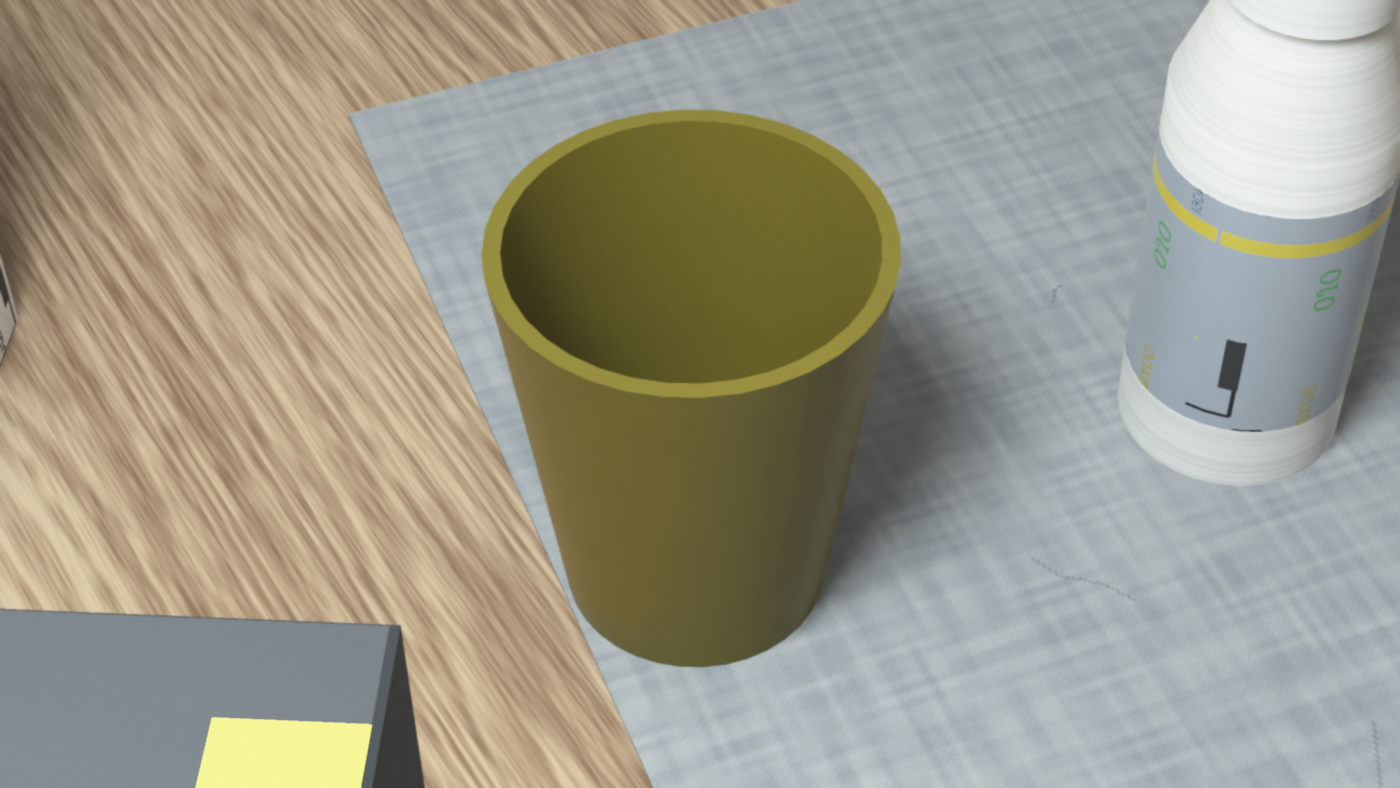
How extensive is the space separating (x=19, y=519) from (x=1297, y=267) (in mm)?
238

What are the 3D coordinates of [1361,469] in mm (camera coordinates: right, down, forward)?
(125, 14, 487)

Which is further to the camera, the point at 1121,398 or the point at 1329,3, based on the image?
the point at 1121,398

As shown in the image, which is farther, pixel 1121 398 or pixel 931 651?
pixel 1121 398

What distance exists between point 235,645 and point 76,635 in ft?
0.046

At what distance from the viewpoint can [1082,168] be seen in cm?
54.6

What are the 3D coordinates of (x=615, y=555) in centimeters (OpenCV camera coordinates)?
(-1.4, 2.7, 43.3)

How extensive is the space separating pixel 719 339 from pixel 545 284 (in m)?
0.041

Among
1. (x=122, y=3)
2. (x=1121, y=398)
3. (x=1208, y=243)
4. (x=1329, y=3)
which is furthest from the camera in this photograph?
(x=122, y=3)

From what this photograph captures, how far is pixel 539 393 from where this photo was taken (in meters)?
0.408

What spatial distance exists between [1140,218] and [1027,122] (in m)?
0.037

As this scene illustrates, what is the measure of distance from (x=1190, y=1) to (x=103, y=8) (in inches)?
9.77

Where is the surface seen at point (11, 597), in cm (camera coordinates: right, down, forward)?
(-12.6, 3.7, 46.9)

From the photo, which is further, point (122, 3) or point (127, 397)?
point (122, 3)

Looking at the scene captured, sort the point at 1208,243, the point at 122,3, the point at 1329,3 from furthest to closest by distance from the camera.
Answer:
the point at 122,3 → the point at 1208,243 → the point at 1329,3

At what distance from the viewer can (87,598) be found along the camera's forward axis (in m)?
0.469

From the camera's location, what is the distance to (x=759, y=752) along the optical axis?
443 millimetres

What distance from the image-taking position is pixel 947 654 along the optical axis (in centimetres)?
45.8

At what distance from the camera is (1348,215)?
0.437 m

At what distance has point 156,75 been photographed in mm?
572

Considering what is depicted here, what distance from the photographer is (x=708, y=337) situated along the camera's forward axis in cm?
46.4

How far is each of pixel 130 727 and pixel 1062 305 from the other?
1.080ft

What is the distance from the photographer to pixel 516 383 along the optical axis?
0.419 m
